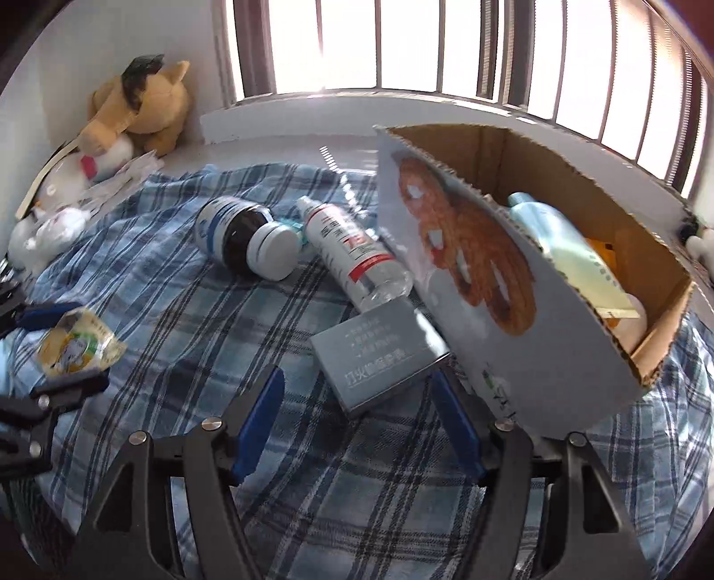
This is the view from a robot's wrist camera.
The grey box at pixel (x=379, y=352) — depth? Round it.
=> Approximately 14 cm.
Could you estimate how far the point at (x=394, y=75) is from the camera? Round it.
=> Approximately 39 cm.
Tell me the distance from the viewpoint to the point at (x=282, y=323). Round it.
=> Approximately 17 cm.
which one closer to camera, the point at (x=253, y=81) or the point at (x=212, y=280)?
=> The point at (x=212, y=280).
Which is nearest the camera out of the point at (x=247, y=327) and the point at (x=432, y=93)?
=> The point at (x=247, y=327).
